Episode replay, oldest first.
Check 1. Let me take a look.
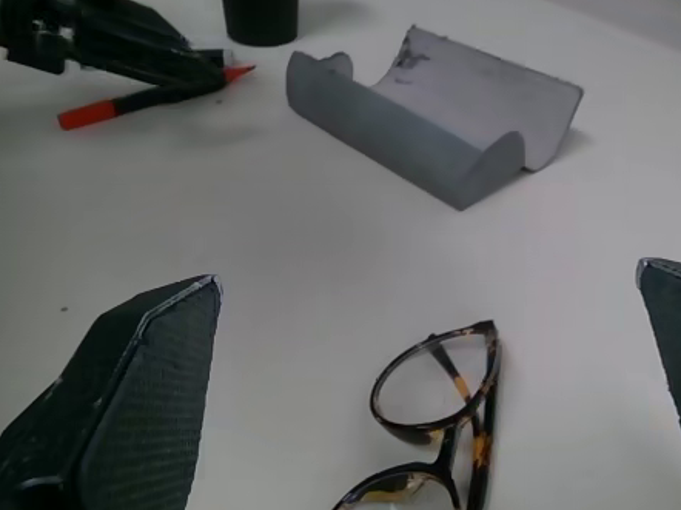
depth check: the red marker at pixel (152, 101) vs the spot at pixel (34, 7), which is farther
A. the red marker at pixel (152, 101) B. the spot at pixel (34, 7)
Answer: A
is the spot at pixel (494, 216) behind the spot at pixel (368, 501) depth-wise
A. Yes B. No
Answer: A
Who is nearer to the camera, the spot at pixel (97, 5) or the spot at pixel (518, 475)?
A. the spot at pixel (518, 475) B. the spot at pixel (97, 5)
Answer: A
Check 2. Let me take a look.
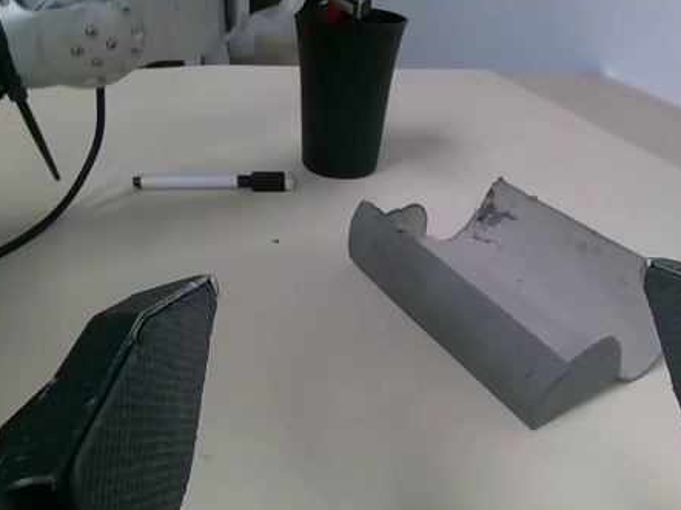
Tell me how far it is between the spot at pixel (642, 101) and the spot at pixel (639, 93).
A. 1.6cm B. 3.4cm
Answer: B
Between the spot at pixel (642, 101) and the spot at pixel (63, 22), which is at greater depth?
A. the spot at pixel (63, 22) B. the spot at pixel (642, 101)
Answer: B
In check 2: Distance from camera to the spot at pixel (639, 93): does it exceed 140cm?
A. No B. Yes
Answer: A
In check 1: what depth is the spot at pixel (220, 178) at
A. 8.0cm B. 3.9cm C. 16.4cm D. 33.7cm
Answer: D
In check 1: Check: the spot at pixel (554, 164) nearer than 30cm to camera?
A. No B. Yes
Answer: A
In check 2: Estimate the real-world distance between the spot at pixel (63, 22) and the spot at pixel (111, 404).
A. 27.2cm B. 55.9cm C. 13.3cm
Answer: A
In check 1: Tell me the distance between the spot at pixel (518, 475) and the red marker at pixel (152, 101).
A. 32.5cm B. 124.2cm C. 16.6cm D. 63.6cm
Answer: A
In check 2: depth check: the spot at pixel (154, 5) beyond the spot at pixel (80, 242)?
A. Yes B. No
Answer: B
